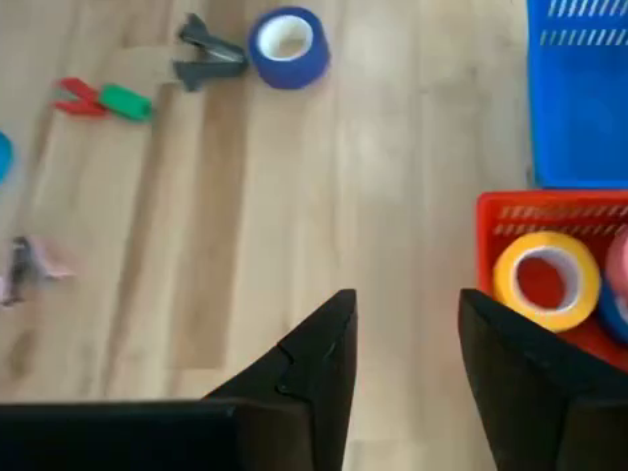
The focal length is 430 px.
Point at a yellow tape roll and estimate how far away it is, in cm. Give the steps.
Position in the image: (552, 246)
Edges: (504, 252), (597, 303)
Span in pixels = √((597 − 504)² + (303 − 252)²) = 106 px
Physical span ≈ 6.2 cm
Depth = focal length × physical span ÷ span in pixels = 430 × 6.2 ÷ 106 = 25.2 cm
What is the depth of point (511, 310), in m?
0.09
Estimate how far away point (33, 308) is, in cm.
31.7
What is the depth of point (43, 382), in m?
0.30
